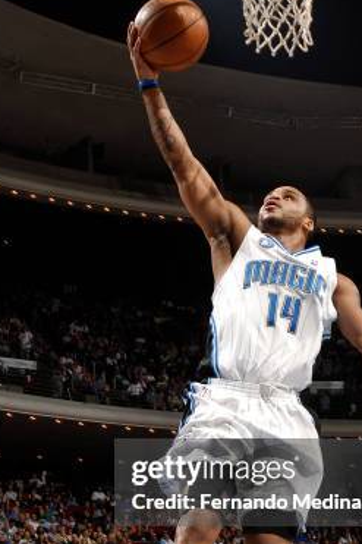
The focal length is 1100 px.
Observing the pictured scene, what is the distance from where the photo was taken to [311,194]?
28.5m

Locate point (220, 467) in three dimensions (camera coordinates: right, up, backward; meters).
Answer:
(0.13, -0.64, -3.60)

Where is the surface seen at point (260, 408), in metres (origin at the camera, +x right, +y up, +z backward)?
(0.27, -0.47, -3.78)

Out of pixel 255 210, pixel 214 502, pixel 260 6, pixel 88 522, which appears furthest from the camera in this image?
pixel 255 210

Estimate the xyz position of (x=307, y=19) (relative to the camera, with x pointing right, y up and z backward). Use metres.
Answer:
(1.29, 2.58, -11.41)

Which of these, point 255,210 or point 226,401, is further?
point 255,210

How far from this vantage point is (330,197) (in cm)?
2808

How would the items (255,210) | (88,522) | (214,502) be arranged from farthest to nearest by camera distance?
1. (255,210)
2. (88,522)
3. (214,502)

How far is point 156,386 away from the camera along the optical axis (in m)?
23.7

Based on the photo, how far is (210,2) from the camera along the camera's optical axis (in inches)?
892

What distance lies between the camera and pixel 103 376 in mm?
23229

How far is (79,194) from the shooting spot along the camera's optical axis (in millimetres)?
22972

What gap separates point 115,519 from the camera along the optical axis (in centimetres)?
2090

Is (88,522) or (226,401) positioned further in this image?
(88,522)

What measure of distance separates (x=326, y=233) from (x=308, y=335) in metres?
22.1

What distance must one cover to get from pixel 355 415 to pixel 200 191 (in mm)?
20990

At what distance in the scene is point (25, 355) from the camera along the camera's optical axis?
22244mm

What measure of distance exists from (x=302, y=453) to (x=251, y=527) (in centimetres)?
32

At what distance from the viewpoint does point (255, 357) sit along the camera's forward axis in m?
3.86

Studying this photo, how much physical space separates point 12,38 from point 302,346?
20.0m

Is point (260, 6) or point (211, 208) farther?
point (260, 6)

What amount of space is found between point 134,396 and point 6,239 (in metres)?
5.07

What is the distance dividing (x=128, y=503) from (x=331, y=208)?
8.64 meters
